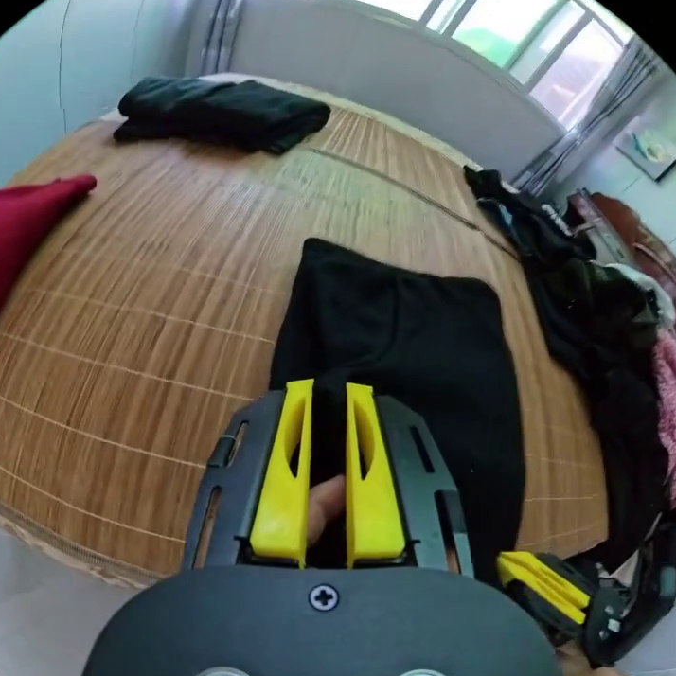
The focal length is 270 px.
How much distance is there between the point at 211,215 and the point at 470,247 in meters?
0.546

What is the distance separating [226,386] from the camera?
24.8 centimetres

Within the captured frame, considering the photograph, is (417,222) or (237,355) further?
(417,222)

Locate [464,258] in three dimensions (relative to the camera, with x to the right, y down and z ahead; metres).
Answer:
(0.272, -0.179, 0.543)

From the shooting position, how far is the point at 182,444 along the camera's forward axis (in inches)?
8.05

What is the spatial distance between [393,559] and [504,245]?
86.7 cm

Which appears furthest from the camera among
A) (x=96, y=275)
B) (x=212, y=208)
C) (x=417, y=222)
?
(x=417, y=222)

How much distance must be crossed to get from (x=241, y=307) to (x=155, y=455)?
7.28 inches

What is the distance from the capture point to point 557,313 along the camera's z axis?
59.6 centimetres

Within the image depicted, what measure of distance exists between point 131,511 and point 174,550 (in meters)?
0.053

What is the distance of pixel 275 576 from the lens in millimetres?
40

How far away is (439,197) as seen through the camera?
2.235 ft

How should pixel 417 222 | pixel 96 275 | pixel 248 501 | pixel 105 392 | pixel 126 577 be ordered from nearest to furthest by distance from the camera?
pixel 248 501, pixel 126 577, pixel 105 392, pixel 96 275, pixel 417 222

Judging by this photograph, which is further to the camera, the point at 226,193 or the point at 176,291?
the point at 226,193

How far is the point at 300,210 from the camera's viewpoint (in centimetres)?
42.9

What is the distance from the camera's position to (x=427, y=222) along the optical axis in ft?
1.839

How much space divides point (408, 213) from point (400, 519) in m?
0.602

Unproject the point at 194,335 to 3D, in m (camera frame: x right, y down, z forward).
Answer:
(-0.153, -0.007, 0.263)

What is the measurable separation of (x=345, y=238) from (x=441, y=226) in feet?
0.958

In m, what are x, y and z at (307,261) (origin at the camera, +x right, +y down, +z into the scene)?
(-0.038, -0.098, 0.338)

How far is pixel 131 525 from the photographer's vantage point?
14.8 cm

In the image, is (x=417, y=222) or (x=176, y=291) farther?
(x=417, y=222)

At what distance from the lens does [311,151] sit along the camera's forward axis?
57.0 centimetres
